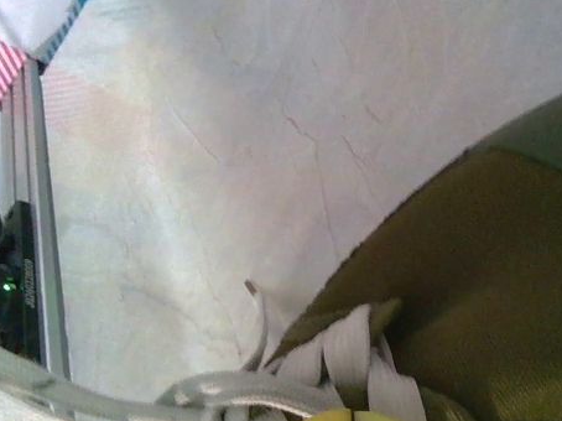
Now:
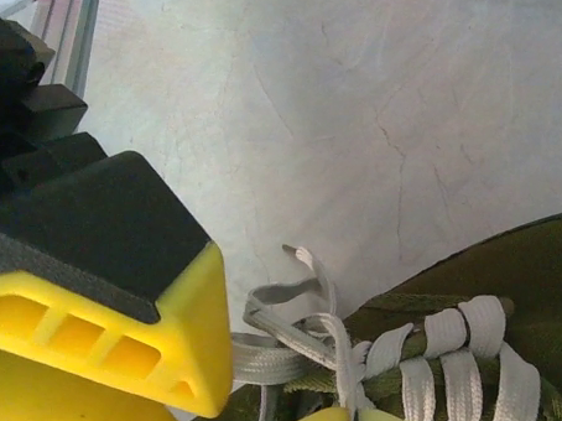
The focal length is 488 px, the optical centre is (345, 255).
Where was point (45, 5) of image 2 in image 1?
[7, 113]
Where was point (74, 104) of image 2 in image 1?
moved
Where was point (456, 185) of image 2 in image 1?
[371, 153]
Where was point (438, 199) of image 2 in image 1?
[358, 177]
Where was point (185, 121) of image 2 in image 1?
[129, 181]
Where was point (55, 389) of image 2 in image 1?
out of view
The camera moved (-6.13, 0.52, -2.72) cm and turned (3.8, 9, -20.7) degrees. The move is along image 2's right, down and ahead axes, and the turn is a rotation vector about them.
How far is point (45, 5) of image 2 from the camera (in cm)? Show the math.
In image 1: (7, 113)
Lens distortion: small
With the camera's turn undone = (7, 113) rotated by (-3.8, -9, 20.7) degrees = (-30, -2)
Disparity in x = -30 - 45 = -75 px
Pixels from centre = -30 - 345 = -375 px
Depth = (focal length * move right - pixels from centre * move ahead) / disparity = (488 * (-6.13) - (-375) * (-2.72)) / (-75) = (-2991.44 - 1020) / (-75) = -4011.44 / (-75) = 53.5 cm
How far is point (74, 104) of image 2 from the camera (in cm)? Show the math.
In image 1: it moved, so can't triangulate
Estimated depth ≈ 12.8 cm
